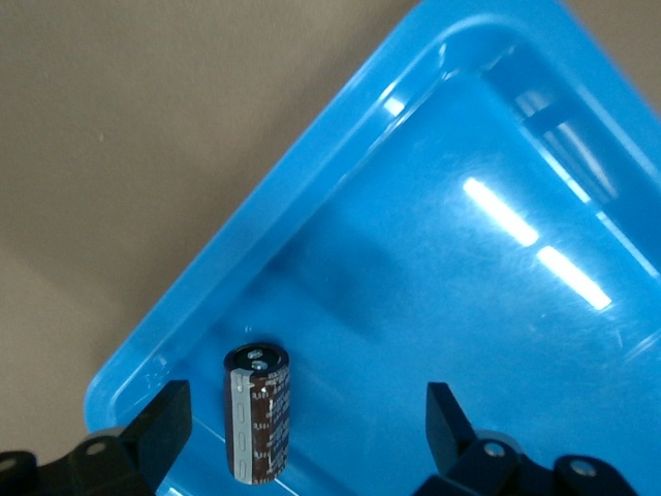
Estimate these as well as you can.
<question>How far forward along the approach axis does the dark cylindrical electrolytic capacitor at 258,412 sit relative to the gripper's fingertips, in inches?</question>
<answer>Estimated 0.5 in.</answer>
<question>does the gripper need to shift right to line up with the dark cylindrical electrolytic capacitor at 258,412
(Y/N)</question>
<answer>N</answer>
